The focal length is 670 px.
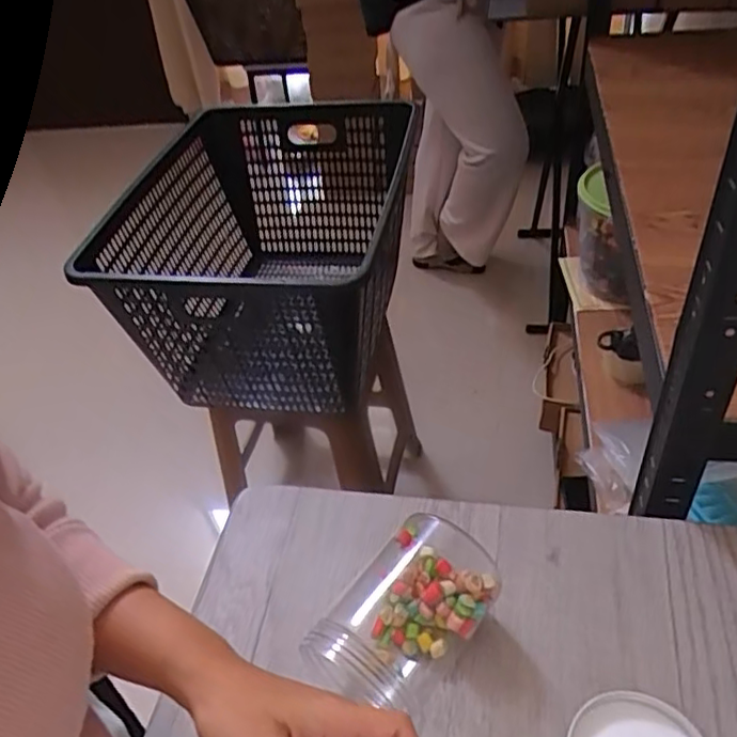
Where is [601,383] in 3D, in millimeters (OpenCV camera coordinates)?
(392, 26, 1118)

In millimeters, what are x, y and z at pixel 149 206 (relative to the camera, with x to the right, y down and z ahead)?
(-405, -299, 1229)

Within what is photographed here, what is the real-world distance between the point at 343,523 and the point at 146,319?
493 mm

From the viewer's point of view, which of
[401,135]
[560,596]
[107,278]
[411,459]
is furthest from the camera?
[411,459]

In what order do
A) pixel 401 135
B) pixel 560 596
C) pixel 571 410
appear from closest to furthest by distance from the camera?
pixel 560 596 → pixel 401 135 → pixel 571 410

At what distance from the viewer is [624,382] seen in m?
1.083

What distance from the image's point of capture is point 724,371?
49.3 cm

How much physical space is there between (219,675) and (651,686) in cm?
30.9

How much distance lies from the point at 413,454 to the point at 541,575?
1113 mm

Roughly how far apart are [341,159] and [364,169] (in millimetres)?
55

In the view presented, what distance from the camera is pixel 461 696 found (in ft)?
1.594

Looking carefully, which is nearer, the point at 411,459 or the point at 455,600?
the point at 455,600

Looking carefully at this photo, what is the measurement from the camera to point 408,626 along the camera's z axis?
513 millimetres

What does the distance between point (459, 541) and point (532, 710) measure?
127 millimetres

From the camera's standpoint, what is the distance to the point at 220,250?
142.8cm

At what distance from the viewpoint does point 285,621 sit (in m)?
0.548

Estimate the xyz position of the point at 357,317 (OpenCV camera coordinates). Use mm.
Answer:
(-16, -71, 937)

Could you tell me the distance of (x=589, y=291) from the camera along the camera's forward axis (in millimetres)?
1297

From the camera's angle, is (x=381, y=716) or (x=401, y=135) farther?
(x=401, y=135)

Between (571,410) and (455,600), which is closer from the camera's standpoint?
(455,600)

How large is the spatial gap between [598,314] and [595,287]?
60mm

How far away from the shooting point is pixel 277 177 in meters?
1.361

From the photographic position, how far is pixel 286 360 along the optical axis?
98.7cm
